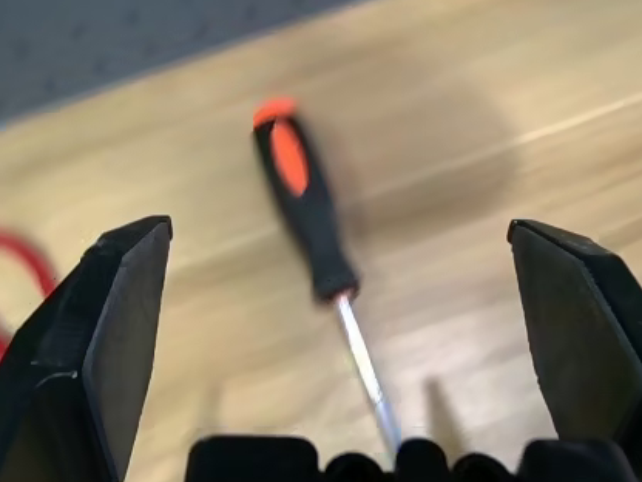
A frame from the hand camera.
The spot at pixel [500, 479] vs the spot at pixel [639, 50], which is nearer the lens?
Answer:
the spot at pixel [500, 479]
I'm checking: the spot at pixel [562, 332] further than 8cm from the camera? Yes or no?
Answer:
yes
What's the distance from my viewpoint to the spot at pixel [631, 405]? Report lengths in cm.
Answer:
8.5cm
